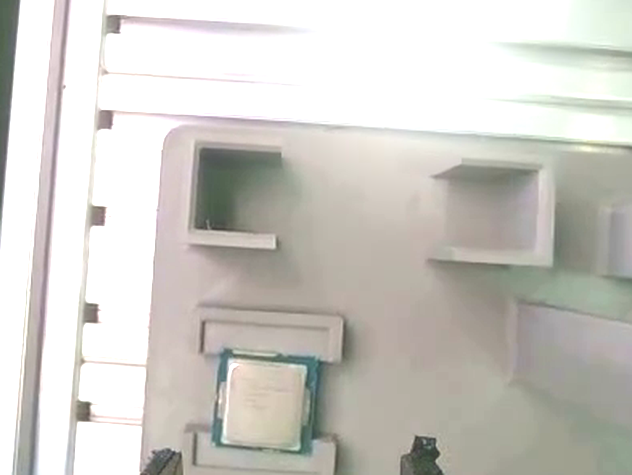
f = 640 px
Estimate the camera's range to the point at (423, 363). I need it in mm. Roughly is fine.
~259 millimeters.
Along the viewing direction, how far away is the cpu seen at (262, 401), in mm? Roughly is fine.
~239 millimeters.
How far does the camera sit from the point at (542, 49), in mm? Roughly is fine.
~274 millimeters.
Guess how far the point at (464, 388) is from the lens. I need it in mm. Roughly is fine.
~260 millimeters.
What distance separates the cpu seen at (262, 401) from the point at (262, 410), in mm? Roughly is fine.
~3 millimeters.
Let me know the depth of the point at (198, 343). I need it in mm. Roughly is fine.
~238 millimeters.
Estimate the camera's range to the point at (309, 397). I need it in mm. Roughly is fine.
~243 millimeters.
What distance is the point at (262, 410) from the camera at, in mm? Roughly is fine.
~239 millimeters.
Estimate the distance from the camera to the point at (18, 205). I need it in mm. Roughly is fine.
~251 millimeters.
